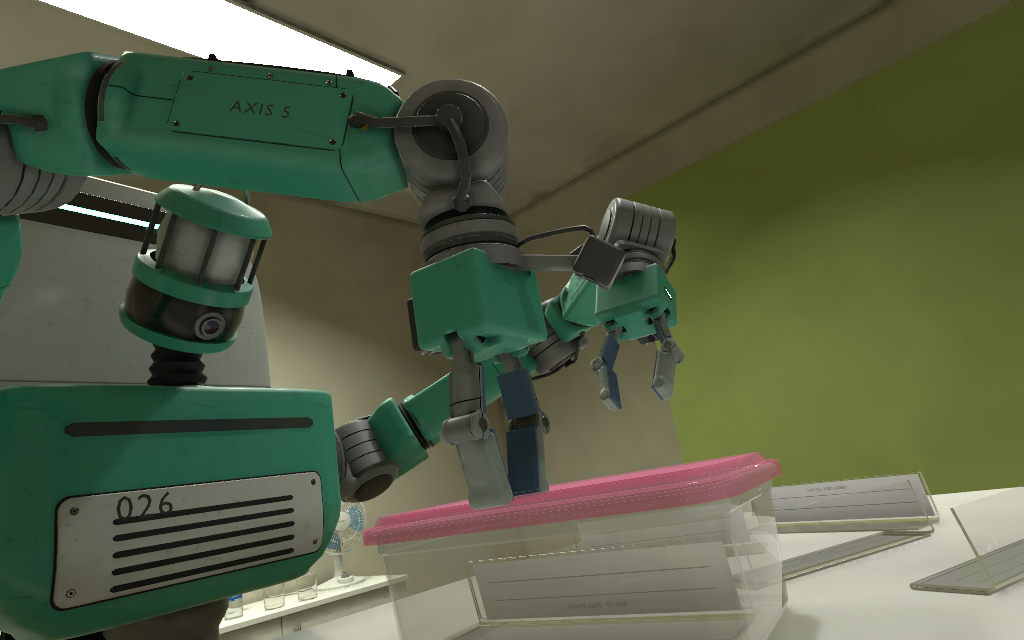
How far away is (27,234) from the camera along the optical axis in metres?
0.819

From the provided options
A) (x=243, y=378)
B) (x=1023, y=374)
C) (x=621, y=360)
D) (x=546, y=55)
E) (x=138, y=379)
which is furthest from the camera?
(x=621, y=360)

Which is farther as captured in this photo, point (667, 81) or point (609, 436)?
point (609, 436)

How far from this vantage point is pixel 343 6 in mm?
2158

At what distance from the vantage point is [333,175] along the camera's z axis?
397mm

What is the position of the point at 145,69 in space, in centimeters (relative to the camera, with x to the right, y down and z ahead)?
(-23.7, -16.2, 40.3)

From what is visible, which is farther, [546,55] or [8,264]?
[546,55]

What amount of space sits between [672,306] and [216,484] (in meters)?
0.546

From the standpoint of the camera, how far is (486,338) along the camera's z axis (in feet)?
1.199

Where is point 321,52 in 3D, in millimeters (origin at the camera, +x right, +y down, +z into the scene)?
(-712, -999, 2325)

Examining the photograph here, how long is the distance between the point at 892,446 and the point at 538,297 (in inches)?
71.56

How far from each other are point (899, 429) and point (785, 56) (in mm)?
1886

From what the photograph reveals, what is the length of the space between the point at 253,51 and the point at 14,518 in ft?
6.922

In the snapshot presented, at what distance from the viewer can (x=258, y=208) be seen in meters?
3.196

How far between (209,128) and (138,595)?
499mm

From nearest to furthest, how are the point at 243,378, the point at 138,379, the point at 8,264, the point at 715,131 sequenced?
the point at 8,264 < the point at 138,379 < the point at 243,378 < the point at 715,131

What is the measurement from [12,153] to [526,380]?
36.8cm

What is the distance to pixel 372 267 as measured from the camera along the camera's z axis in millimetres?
3613

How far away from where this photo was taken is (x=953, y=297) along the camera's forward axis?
1.732 meters

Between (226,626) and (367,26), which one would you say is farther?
(367,26)

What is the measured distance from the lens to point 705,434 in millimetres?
2208

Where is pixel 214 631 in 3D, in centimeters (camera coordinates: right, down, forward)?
(-34.8, 36.4, 72.8)

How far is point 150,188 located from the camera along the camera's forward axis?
9.297 ft
